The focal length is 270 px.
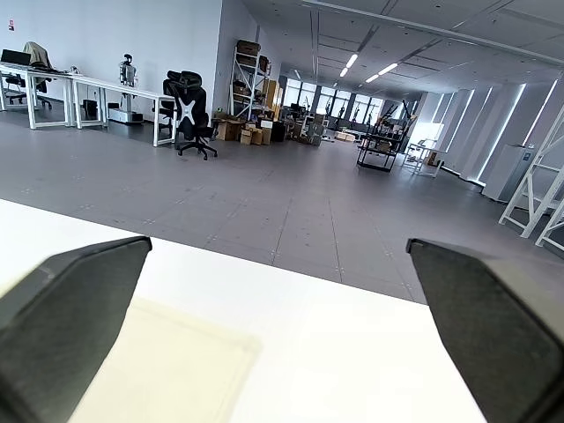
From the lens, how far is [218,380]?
0.274m

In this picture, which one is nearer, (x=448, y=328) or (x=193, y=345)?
(x=448, y=328)

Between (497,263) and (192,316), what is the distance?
1.115 feet

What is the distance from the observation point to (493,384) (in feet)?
0.195

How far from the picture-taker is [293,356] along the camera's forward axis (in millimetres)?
319

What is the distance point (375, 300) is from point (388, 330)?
6.5 cm

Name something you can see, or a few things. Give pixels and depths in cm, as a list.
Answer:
- T-shirt (159, 371): 27.0 cm

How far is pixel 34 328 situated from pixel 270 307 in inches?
13.74

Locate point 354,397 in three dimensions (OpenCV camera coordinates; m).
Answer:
(0.079, 0.185, 0.288)

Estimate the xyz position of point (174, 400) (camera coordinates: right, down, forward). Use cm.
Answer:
(-9.9, 16.2, 24.8)

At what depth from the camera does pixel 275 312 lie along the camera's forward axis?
0.378 metres

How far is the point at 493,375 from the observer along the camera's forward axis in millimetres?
59

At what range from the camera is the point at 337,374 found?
30.9 centimetres

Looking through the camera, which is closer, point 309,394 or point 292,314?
point 309,394

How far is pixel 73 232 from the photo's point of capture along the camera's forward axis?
0.447m

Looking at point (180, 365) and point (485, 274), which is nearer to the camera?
point (485, 274)

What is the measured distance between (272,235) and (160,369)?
5.788ft

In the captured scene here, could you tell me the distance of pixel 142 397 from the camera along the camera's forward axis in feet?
0.803
